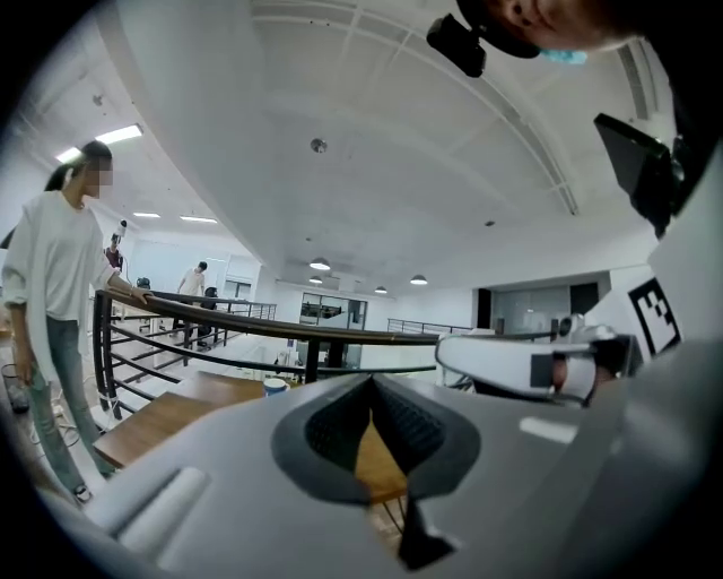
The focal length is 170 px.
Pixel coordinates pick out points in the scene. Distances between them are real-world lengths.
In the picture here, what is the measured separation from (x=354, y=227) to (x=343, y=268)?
8.663ft

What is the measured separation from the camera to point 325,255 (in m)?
5.720

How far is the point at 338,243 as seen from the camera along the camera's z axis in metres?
5.023

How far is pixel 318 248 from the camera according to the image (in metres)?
5.312

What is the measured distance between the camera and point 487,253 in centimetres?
431.5

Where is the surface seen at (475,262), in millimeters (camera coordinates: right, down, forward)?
(3406, -809, 4642)

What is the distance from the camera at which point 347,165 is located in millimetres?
2471

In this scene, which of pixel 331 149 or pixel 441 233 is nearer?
pixel 331 149

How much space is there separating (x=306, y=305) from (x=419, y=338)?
6.705 metres

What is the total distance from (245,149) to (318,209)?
2.120 m

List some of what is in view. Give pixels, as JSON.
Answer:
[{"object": "cup", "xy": [275, 388]}]

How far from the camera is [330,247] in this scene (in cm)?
523.7

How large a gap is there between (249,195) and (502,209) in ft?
15.572

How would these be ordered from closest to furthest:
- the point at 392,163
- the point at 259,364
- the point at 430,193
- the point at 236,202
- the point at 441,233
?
the point at 259,364 → the point at 236,202 → the point at 392,163 → the point at 430,193 → the point at 441,233

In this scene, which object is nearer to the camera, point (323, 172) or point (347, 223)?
point (323, 172)

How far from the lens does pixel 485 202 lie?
280.0 cm

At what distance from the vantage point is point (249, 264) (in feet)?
15.012

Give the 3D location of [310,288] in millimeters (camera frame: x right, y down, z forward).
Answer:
(-2281, -18, 7102)
